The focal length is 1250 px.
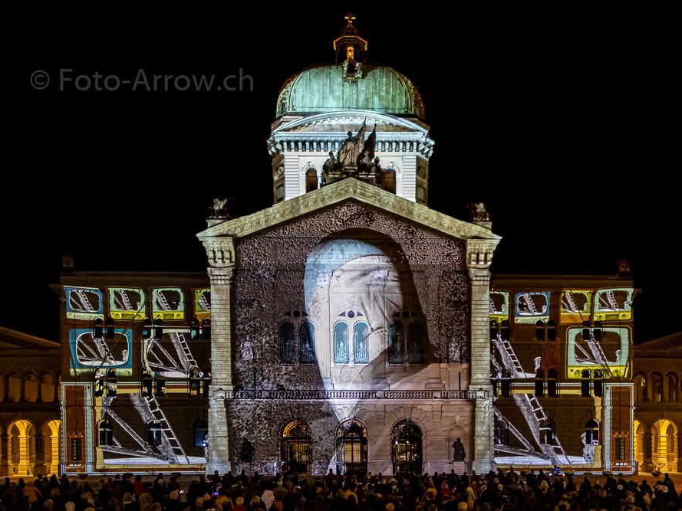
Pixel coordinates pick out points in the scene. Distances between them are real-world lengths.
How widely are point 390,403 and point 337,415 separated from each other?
232 centimetres

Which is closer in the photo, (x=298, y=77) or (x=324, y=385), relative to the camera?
(x=324, y=385)

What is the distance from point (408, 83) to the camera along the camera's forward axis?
6467 centimetres

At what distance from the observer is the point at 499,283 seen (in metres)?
59.5

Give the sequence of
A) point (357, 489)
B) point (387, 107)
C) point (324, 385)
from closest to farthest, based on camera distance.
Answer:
point (357, 489) < point (324, 385) < point (387, 107)

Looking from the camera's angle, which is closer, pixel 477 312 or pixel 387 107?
pixel 477 312

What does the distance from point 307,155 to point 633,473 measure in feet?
72.4

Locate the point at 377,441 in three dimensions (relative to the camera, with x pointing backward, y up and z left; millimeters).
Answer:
(-52741, -7837, -1516)

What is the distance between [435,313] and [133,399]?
49.9 feet

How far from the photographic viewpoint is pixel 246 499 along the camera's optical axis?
3139 centimetres

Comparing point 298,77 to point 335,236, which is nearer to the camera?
point 335,236

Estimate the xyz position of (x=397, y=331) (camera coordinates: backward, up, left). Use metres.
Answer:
(-53.77, -3.26, -2.43)

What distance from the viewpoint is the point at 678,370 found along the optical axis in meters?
65.5

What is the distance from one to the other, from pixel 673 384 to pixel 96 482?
30.3 metres

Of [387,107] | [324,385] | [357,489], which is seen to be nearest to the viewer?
[357,489]

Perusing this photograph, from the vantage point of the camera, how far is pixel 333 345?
53.6 metres

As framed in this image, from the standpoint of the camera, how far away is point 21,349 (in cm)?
6342

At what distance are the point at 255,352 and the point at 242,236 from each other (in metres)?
4.95

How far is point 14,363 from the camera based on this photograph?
63795 mm

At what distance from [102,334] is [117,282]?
8.40ft

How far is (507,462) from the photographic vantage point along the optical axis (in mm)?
58202

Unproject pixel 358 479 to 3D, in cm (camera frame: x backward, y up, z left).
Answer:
(-3915, -701, -55)

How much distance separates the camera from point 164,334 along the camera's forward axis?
5893cm
